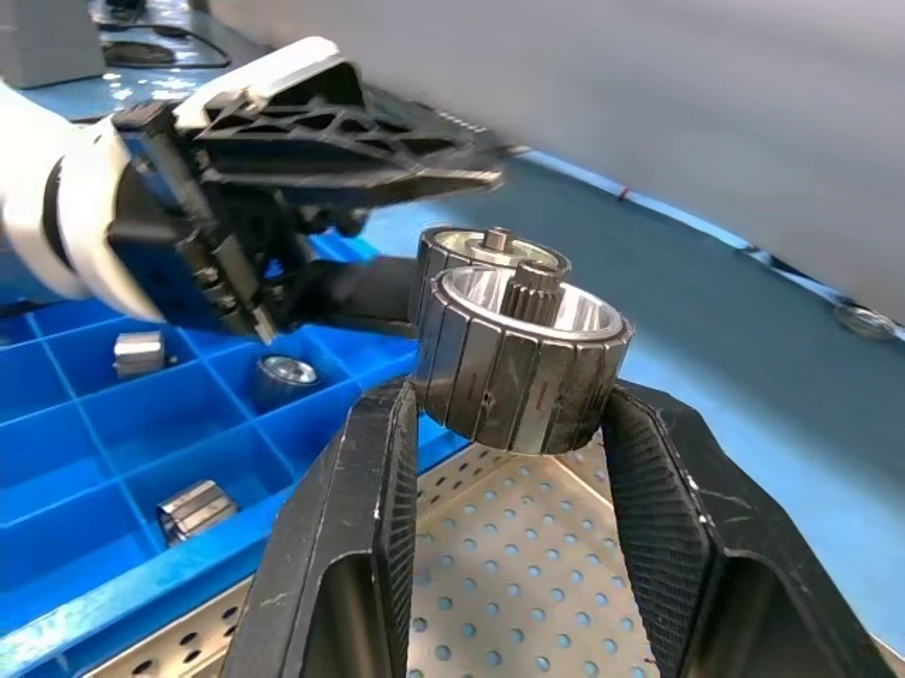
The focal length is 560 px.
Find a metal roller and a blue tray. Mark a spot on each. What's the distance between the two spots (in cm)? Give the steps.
Metal roller: at (523, 352), depth ≈ 8.1 cm
Blue tray: at (99, 445), depth ≈ 23.3 cm
Offset in the image plane ≈ 16.4 cm
Depth offset = 23.3 - 8.1 = 15.2 cm
Total distance = sqrt(offset in the image plane^2 + depth offset^2) = sqrt(16.4^2 + 15.2^2) = 22.4 cm
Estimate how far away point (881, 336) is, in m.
0.481
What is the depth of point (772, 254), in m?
0.547
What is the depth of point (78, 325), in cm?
29.3
